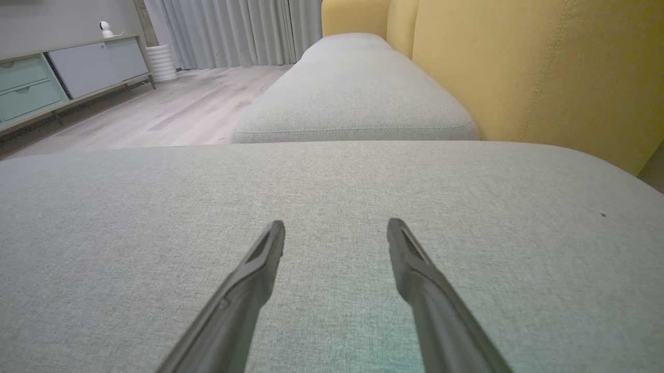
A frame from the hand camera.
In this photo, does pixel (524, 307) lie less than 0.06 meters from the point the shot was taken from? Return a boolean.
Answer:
False
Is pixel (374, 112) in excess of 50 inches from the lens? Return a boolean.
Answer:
False
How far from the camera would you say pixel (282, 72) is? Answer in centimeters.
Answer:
278.2 centimeters.
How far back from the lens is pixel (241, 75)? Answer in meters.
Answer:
2.760 meters.
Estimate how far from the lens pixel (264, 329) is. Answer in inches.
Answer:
5.8 inches.
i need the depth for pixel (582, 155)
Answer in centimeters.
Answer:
33.9 centimeters.
